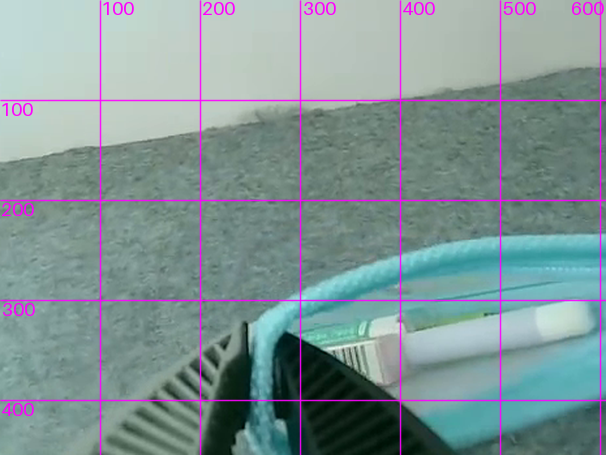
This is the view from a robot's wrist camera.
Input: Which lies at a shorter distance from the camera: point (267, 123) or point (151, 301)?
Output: Point (151, 301) is the nearer one.
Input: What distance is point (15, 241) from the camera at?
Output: Around 42.6 centimetres.
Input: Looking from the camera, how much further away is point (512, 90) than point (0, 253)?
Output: Point (512, 90) sits 6.3 centimetres further back.
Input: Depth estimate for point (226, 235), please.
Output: 40.9 centimetres.
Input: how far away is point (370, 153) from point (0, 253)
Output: 27.6 centimetres
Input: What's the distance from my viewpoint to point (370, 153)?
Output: 44.8 centimetres or so.
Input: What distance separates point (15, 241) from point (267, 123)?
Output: 21.2 centimetres or so.
